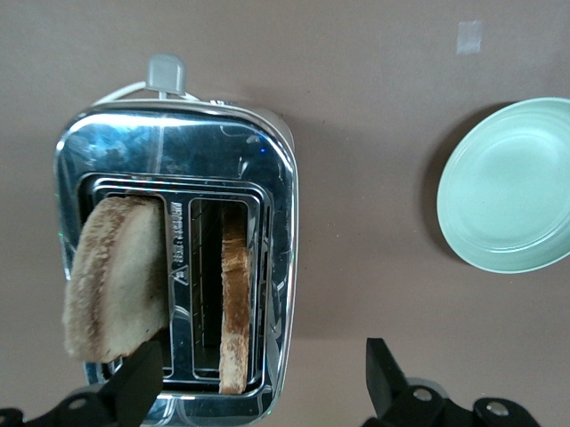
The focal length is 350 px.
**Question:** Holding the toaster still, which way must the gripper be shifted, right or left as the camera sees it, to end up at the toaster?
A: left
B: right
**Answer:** A

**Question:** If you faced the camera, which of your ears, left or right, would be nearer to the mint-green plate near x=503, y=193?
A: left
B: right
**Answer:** A

